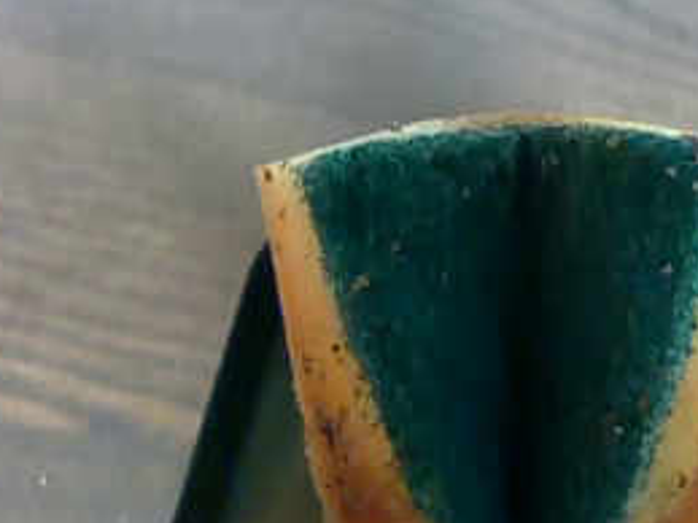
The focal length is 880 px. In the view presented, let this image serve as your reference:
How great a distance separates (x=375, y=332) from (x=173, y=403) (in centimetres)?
24.1

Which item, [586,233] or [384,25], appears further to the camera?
[384,25]

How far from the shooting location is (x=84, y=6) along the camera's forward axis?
1.250 feet

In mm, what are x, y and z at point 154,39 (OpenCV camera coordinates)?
(-74, -88, 375)

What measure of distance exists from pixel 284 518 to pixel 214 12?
0.686 feet

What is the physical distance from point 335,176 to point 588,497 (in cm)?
3.8

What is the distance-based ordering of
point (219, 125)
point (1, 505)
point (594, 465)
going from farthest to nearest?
point (219, 125) > point (1, 505) > point (594, 465)

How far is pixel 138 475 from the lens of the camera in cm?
30.0

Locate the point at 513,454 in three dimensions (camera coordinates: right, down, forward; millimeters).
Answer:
(15, 18, 80)

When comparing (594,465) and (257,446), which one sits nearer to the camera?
(594,465)

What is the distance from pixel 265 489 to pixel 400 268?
22.7cm

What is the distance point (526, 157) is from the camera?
8.5 centimetres

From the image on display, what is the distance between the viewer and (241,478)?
0.970 ft

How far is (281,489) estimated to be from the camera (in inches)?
11.58

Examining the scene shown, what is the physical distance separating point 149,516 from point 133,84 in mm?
167

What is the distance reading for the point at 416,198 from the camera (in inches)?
3.27

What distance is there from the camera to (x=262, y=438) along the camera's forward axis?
0.989 feet

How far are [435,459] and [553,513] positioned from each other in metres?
0.01

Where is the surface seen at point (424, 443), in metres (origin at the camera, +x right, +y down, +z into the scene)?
(0.007, 0.017, 0.080)

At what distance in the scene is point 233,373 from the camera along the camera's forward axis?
0.938 ft

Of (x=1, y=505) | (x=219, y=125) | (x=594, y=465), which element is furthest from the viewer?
(x=219, y=125)

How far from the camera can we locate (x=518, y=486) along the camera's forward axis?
3.12 inches
